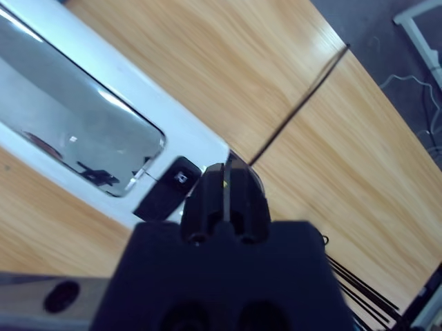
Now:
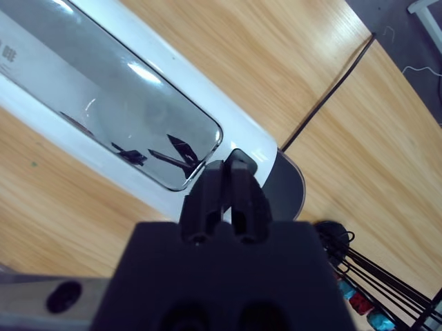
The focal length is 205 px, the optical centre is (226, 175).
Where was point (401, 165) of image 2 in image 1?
[375, 172]
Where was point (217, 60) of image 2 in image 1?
[193, 68]
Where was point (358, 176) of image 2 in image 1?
[332, 182]
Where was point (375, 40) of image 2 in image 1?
[349, 51]
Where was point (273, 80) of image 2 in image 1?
[249, 88]
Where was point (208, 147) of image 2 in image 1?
[154, 155]
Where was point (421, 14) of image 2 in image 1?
[406, 25]
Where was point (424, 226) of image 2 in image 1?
[399, 231]
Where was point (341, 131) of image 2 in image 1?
[316, 138]
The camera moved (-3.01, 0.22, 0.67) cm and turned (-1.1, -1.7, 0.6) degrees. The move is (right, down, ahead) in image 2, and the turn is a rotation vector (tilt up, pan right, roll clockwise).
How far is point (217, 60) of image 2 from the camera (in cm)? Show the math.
In image 1: (193, 68)
Lens distortion: small
With the camera's turn undone = (193, 68) rotated by (1.1, 1.7, -0.6) degrees = (198, 64)
Shift in x = 198 - 217 = -19 px
Pixels from centre = 198 - 226 = -28 px
Depth = (focal length × move right - pixels from centre × move ahead) / shift = (205 × (-3.01) - (-28) × 0.67) / (-19) = (-617.05 - (-18.76)) / (-19) = -598.29 / (-19) = 31.5 cm
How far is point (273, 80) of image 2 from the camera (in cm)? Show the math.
In image 1: (249, 88)
Lens distortion: small
With the camera's turn undone = (249, 88) rotated by (1.1, 1.7, -0.6) degrees = (254, 83)
Shift in x = 254 - 273 = -19 px
Pixels from centre = 254 - 226 = 28 px
Depth = (focal length × move right - pixels from centre × move ahead) / shift = (205 × (-3.01) - 28 × 0.67) / (-19) = (-617.05 - 18.76) / (-19) = -635.81 / (-19) = 33.5 cm
